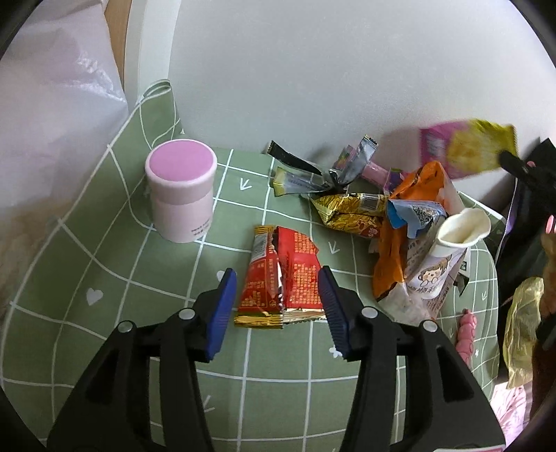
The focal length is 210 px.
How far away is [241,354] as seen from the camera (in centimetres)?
12.8

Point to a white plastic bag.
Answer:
(52, 115)

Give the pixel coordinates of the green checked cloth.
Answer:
(104, 264)

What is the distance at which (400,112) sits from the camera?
18.6 cm

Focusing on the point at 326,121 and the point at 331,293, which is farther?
the point at 326,121

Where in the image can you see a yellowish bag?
(522,323)

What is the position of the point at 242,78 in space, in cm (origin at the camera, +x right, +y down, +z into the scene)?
(-3.3, -14.7, 17.9)

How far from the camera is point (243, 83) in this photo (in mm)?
183

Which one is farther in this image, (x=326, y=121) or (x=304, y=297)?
(x=326, y=121)

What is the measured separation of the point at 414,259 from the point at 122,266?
23.1 centimetres

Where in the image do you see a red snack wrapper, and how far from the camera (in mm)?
(281,274), 145 mm

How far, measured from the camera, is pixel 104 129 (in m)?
0.087

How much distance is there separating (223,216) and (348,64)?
19.3 cm

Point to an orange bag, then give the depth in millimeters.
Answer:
[399, 243], 158 millimeters

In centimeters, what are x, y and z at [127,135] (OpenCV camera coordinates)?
(-9.9, -6.0, 11.0)

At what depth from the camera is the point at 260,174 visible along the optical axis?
231mm

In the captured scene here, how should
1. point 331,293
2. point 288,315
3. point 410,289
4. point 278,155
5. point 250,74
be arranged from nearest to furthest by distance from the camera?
point 331,293
point 288,315
point 410,289
point 250,74
point 278,155

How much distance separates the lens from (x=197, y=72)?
17.1 cm

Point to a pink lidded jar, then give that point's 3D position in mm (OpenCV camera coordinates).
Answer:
(180, 194), at (-61, -19, 128)

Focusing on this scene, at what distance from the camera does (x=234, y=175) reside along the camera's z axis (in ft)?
0.724

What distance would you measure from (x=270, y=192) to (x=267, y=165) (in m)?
0.038

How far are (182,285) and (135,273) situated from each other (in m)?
0.039

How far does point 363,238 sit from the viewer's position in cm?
23.0
